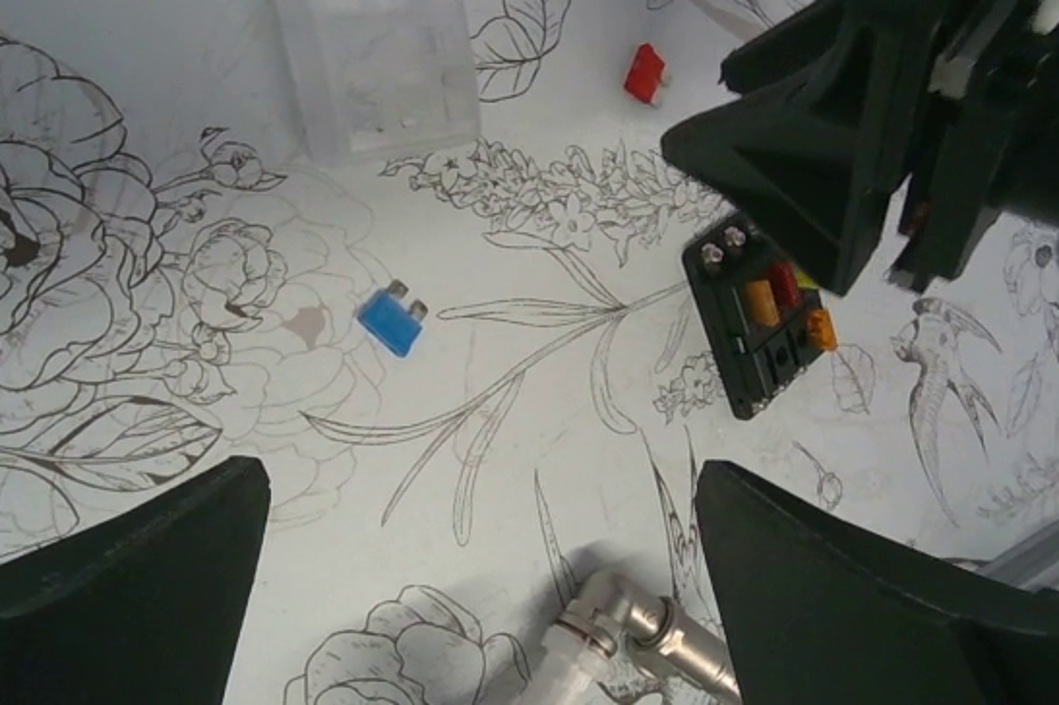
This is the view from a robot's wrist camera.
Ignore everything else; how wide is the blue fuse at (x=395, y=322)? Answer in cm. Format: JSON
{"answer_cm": 1.9}
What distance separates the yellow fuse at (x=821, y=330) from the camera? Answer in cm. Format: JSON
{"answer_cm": 32.6}
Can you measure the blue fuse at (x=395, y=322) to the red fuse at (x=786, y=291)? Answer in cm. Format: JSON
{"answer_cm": 16.5}
